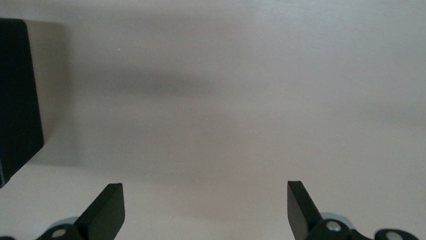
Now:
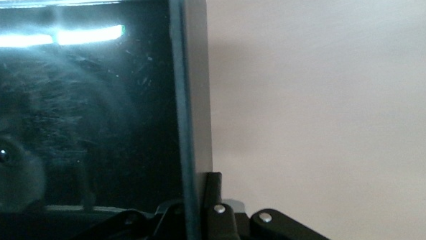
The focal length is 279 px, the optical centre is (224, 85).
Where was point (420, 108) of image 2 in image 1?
[249, 66]
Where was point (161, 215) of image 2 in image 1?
on the gripper
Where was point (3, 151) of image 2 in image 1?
out of view
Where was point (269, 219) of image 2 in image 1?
on the gripper
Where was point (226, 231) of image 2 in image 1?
on the gripper
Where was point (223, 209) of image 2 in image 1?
on the gripper
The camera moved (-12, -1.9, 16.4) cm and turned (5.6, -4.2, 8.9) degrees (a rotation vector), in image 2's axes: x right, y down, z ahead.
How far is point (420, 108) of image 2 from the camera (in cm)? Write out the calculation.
Same point in image 1: (249, 66)
Lens distortion: small
With the camera's turn undone = (249, 66) rotated by (-5.6, 4.2, -8.9) degrees = (268, 88)
Shift in x = 268 - 420 = -152 px
Pixels from centre = 268 - 224 = 44 px
Depth = (focal length · move right - pixels from centre · move ahead) / shift = (279 · (-12) - 44 · 16.4) / (-152) = (-3348 - 721.6) / (-152) = -4069.6 / (-152) = 26.8 cm
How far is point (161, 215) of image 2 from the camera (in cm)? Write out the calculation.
Same point in image 1: it moves with the camera, so can't triangulate
Depth ≈ 12.2 cm
